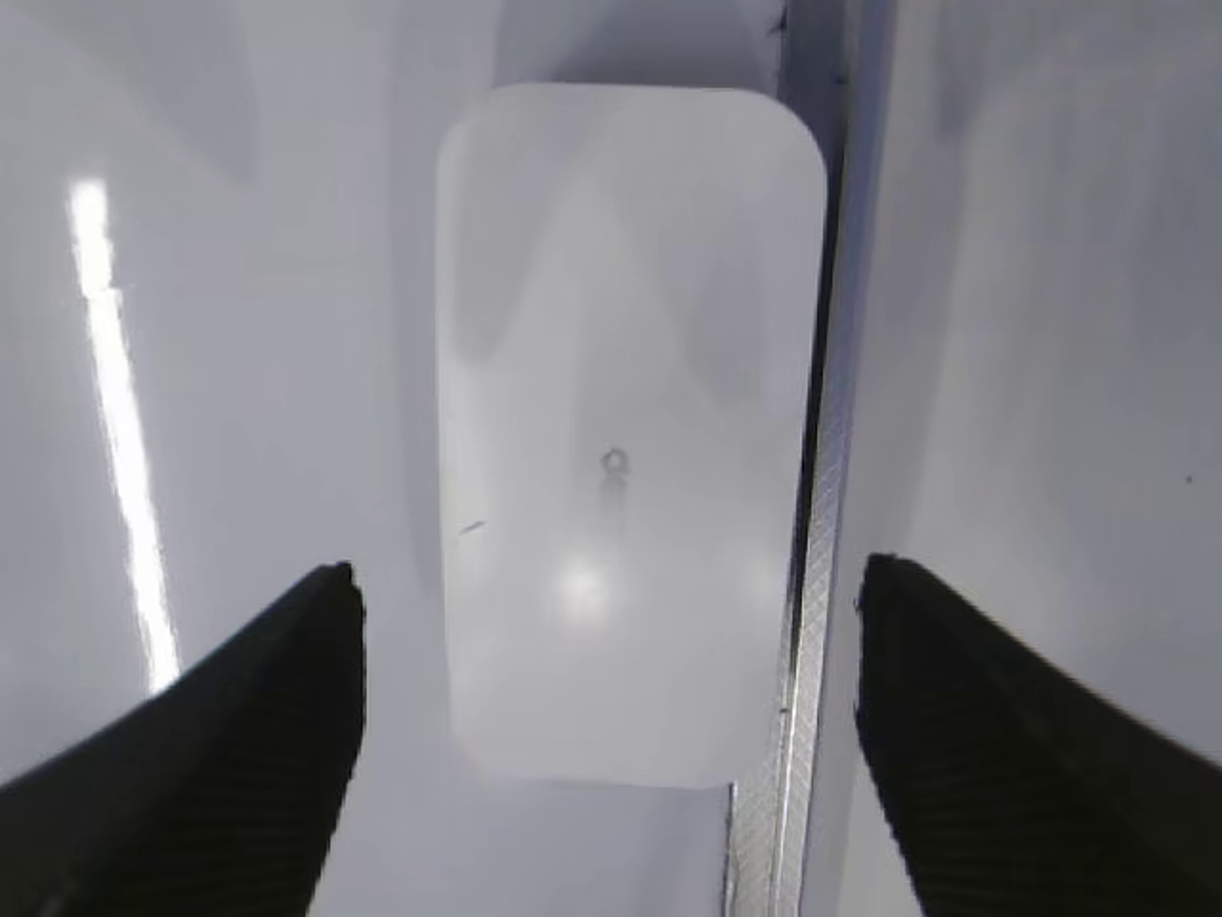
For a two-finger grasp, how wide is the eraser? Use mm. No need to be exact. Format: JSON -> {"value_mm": 64}
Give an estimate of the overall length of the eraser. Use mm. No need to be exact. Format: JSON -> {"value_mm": 134}
